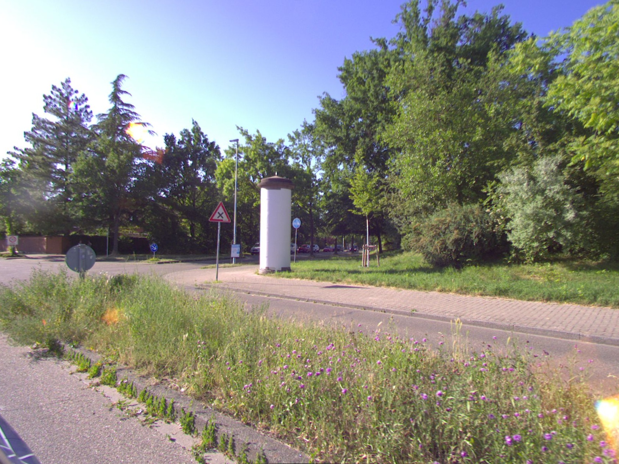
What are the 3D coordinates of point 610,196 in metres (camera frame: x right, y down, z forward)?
(8.65, -1.00, 11.28)

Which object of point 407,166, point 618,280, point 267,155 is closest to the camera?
point 618,280

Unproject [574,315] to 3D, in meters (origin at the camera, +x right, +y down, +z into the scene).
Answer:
(5.41, 1.66, 8.03)

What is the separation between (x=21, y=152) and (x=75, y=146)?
4818 mm

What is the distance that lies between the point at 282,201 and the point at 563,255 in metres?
10.5

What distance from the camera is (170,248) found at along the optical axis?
42273 millimetres

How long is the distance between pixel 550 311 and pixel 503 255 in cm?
673

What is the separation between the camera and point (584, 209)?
1179 cm

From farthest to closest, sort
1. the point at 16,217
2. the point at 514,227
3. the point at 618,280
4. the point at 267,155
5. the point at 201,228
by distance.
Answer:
1. the point at 201,228
2. the point at 16,217
3. the point at 267,155
4. the point at 514,227
5. the point at 618,280

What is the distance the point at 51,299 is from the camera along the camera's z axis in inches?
249

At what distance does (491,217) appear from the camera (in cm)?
1492

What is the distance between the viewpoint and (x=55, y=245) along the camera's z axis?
40.9m

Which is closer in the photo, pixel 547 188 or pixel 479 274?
pixel 547 188

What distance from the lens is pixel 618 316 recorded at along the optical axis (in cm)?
779

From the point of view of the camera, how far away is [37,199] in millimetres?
41419

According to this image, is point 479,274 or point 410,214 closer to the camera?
point 479,274

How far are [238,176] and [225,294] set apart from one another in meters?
17.8

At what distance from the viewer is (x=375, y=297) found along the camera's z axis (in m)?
10.7

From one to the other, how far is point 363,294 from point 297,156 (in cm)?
3391

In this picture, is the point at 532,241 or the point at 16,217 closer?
the point at 532,241

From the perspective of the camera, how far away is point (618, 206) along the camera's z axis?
36.5ft

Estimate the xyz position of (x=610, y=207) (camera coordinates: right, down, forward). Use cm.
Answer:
(868, -70, 1132)

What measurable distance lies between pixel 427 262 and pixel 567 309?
23.4ft
